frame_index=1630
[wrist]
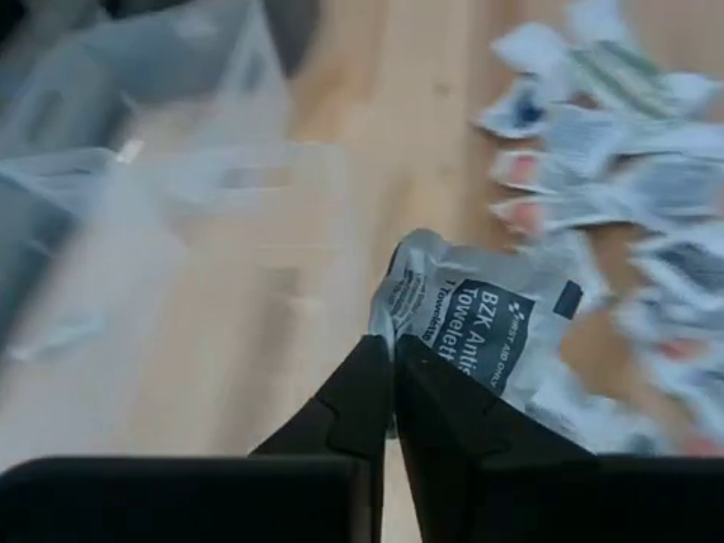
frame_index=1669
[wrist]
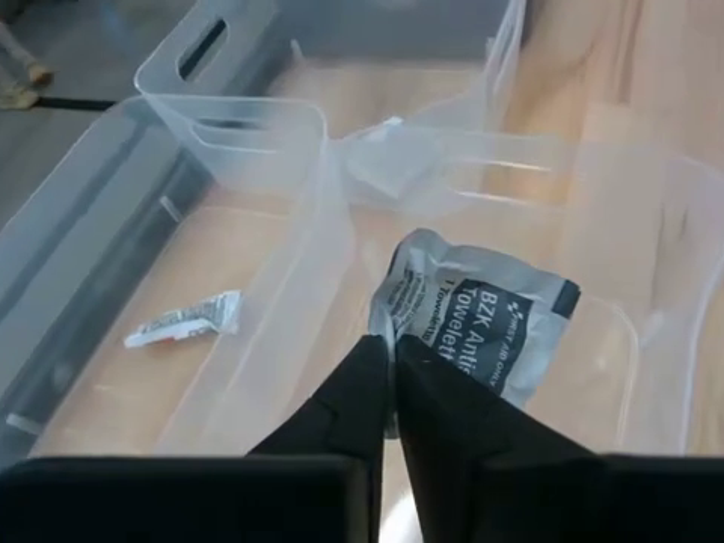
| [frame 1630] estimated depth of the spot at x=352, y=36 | 42 centimetres |
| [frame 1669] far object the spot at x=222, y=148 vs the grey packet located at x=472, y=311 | The spot at x=222, y=148 |
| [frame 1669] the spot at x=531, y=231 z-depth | 25 centimetres |
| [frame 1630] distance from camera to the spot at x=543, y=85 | 32 centimetres |
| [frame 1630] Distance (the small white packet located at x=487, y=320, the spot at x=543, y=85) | 26 centimetres |
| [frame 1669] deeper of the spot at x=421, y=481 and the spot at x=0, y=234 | The spot at x=0, y=234 |
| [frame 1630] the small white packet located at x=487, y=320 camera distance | 11 centimetres |
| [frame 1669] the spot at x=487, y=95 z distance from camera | 23 centimetres |
